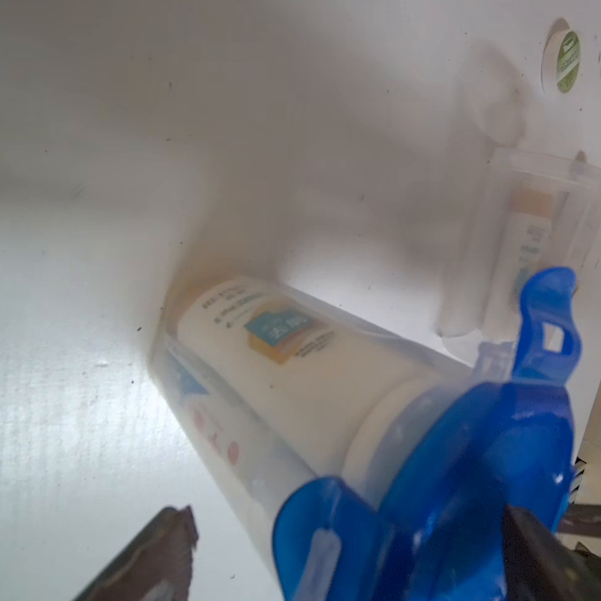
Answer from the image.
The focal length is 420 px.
Q: I'm trying to aim at the white labelled bottle near (265, 334) — tell me the sideways and up/down shift. Give it in cm. Tell me briefly.
A: The move is 2.7 cm left and 1.1 cm up.
Q: Measured only along the gripper's pointing direction, how far away from the fingertips is the white labelled bottle near (265, 334) in cm? Tell me briefly.
A: I'd say 6.0 cm.
